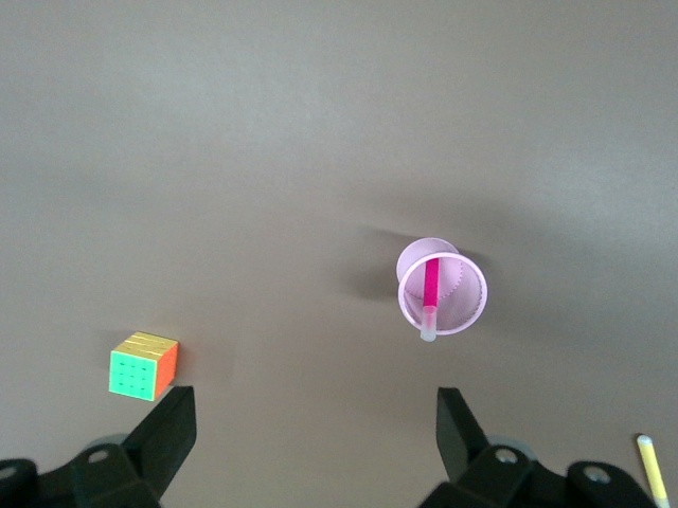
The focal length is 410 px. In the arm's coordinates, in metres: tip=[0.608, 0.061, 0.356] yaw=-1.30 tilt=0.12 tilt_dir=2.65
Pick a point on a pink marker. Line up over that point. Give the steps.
Pink marker: at (429, 318)
Spot straight below the gripper: (357, 257)
Offset right in the picture ~ 0.078 m
Offset up in the picture ~ -0.049 m
Picture right, in the arm's axes = (cos(yaw), sin(yaw)) = (cos(-1.30), sin(-1.30)) = (0.267, -0.964)
Picture up, in the arm's axes = (-sin(yaw), cos(yaw)) = (0.964, 0.267)
Move = offset right * picture right + offset up * picture up = 0.078 * (0.267, -0.964) + (-0.049) * (0.964, 0.267) = (-0.026, -0.088) m
New position = tip + move = (0.608, 0.061) + (-0.026, -0.088) = (0.582, -0.027) m
Distance to move = sqrt((-0.026)**2 + (-0.088)**2) = 0.092 m
Already lined up (within 0.02 m)? 0.092 >= 0.02, so no
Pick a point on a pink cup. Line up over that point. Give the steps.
Pink cup: at (462, 286)
Spot straight below the gripper: (357, 257)
Offset right in the picture ~ 0.126 m
Offset up in the picture ~ -0.033 m
Picture right, in the arm's axes = (cos(yaw), sin(yaw)) = (cos(-1.30), sin(-1.30)) = (0.267, -0.964)
Picture up, in the arm's axes = (-sin(yaw), cos(yaw)) = (0.964, 0.267)
Move = offset right * picture right + offset up * picture up = 0.126 * (0.267, -0.964) + (-0.033) * (0.964, 0.267) = (0.002, -0.130) m
New position = tip + move = (0.608, 0.061) + (0.002, -0.130) = (0.610, -0.069) m
Distance to move = sqrt(0.002**2 + (-0.130)**2) = 0.130 m
Already lined up (within 0.02 m)? 0.130 >= 0.02, so no
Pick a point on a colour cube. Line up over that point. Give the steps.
Colour cube: at (144, 360)
Spot straight below the gripper: (357, 257)
Offset right in the picture ~ -0.268 m
Offset up in the picture ~ -0.120 m
Picture right, in the arm's axes = (cos(yaw), sin(yaw)) = (cos(-1.30), sin(-1.30)) = (0.267, -0.964)
Picture up, in the arm's axes = (-sin(yaw), cos(yaw)) = (0.964, 0.267)
Move = offset right * picture right + offset up * picture up = -0.268 * (0.267, -0.964) + (-0.120) * (0.964, 0.267) = (-0.187, 0.226) m
New position = tip + move = (0.608, 0.061) + (-0.187, 0.226) = (0.421, 0.287) m
Distance to move = sqrt((-0.187)**2 + 0.226**2) = 0.293 m
Already lined up (within 0.02 m)? 0.293 >= 0.02, so no
